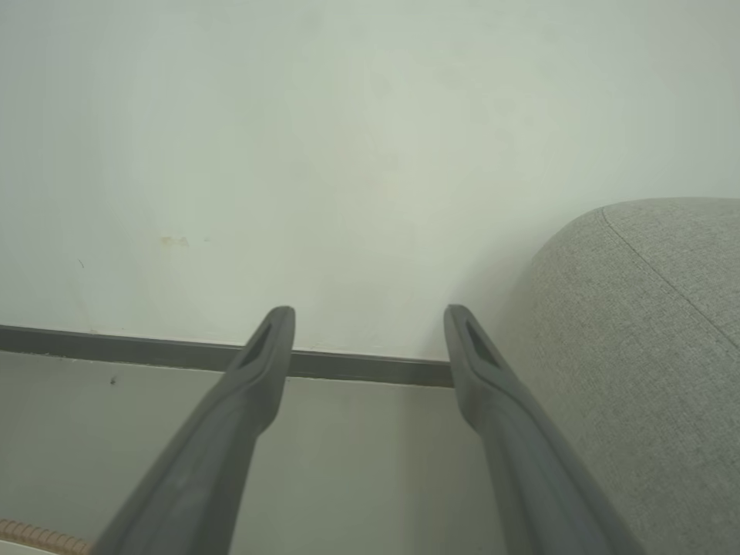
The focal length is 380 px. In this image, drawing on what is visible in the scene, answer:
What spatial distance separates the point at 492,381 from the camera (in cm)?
7.5

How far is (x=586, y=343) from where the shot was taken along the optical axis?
0.226m

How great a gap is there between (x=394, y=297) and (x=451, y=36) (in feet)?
0.863

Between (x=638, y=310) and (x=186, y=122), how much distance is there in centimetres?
39.2

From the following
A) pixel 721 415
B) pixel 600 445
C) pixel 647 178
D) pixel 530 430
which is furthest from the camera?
pixel 647 178

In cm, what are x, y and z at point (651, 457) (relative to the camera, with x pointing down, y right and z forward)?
(8.3, 13.1, 16.2)

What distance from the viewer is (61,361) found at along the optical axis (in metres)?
0.542

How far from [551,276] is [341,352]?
1.007 ft

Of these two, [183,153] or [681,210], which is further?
[183,153]

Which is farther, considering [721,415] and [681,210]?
[681,210]

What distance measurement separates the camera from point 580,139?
1.108ft

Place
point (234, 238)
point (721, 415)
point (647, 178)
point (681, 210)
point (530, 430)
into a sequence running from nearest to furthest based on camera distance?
1. point (530, 430)
2. point (721, 415)
3. point (681, 210)
4. point (647, 178)
5. point (234, 238)

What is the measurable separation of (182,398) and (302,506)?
226 mm

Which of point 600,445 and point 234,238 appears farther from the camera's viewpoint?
point 234,238

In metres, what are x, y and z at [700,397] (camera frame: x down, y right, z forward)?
(0.053, 0.146, 0.154)

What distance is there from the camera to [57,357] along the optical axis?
1.798 ft

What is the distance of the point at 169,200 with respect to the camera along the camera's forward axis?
40.7 cm

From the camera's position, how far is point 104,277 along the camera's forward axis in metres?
0.472

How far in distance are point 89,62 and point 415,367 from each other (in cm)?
47.0

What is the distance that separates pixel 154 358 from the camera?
0.536 meters

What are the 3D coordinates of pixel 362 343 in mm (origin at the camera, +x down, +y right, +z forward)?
(88, -10, 501)

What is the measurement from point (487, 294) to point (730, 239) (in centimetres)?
24.7

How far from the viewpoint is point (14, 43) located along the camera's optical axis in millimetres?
334
